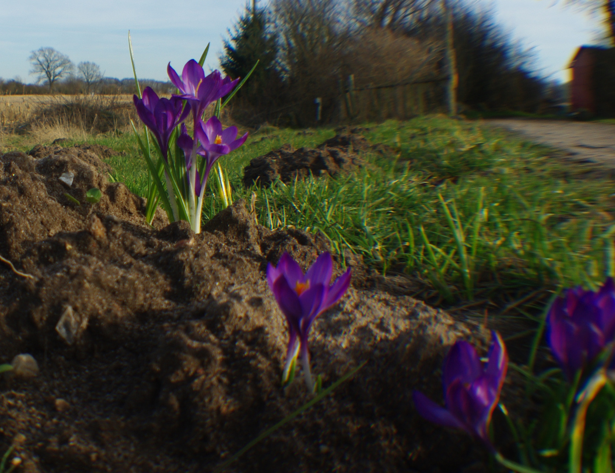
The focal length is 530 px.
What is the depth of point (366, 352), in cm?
31.3
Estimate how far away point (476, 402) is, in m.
0.250
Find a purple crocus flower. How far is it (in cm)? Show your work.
Pixel: (303, 302)
Endpoints: (285, 381), (321, 254)
Apparent span = sqrt((321 - 285)^2 + (381 - 254)^2) = 132 px
Physical span ≈ 7.0 cm
Depth = focal length * physical span / apparent span = 530 * 7.0 / 132 = 28.1 cm
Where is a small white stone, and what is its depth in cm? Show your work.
Pixel: (70, 325)
Endpoints: (66, 342), (72, 307)
Apparent span = sqrt((72 - 66)^2 + (342 - 307)^2) = 36 px
Physical span ≈ 2.2 cm
Depth = focal length * physical span / apparent span = 530 * 2.2 / 36 = 32.4 cm
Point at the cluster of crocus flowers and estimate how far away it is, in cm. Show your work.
Pixel: (191, 147)
Endpoints: (191, 59), (195, 232)
Apparent span = sqrt((195 - 191)^2 + (232 - 59)^2) = 173 px
Physical span ≈ 13.0 cm
Depth = focal length * physical span / apparent span = 530 * 13.0 / 173 = 39.8 cm
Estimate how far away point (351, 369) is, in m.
0.306
